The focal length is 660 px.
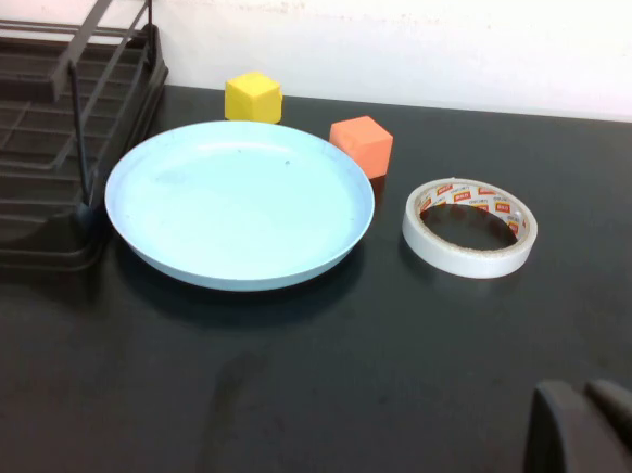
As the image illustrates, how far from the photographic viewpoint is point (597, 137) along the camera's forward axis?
0.67 m

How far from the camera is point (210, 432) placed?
349mm

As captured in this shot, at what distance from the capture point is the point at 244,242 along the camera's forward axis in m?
0.47

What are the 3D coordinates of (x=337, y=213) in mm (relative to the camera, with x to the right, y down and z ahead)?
(16, -18, 508)

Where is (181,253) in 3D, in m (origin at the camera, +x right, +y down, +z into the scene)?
(-0.092, 0.012, 0.453)

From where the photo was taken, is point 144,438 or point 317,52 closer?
point 144,438

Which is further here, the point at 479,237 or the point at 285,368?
the point at 479,237

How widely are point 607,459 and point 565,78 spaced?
667 millimetres

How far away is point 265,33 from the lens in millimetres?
650

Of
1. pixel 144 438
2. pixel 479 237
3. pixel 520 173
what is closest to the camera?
pixel 144 438

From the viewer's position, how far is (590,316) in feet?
1.51

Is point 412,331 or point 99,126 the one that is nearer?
point 412,331

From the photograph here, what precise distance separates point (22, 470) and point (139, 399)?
0.215 feet

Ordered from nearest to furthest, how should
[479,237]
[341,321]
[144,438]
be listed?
[144,438] < [341,321] < [479,237]

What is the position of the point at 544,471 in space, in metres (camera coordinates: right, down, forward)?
(0.037, 0.038, 0.107)

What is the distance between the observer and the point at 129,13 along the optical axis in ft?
2.11

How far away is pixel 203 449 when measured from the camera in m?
0.34

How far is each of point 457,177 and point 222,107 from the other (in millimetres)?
229

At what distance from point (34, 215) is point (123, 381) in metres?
0.14

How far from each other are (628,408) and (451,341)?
0.33m

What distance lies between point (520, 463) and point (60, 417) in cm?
24.8

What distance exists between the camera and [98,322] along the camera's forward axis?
40.2 cm

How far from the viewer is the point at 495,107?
71.0 cm
